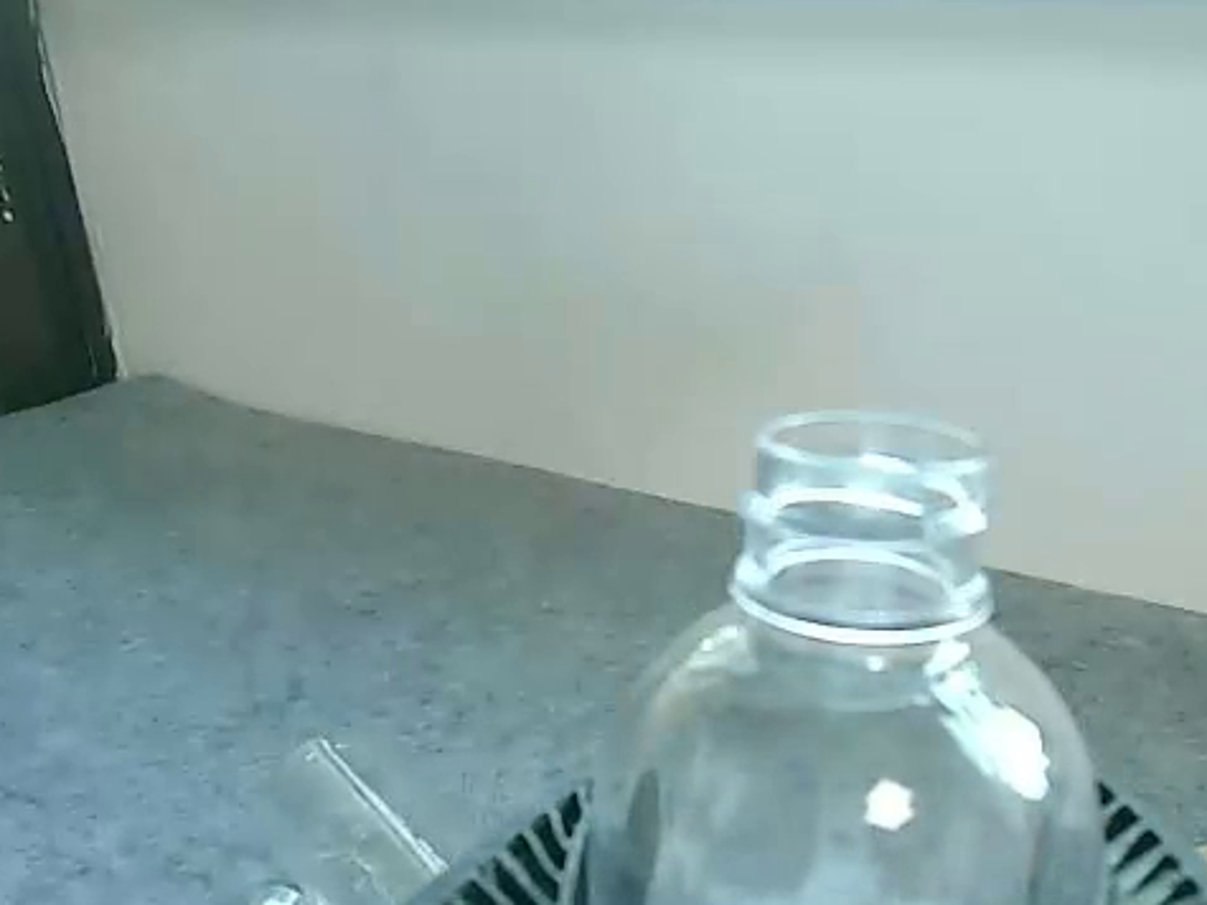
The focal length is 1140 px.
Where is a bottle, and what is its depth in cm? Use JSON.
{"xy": [847, 847], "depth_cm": 9.4}
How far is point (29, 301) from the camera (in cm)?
67.5
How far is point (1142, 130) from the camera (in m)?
0.407
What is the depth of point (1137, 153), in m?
0.411
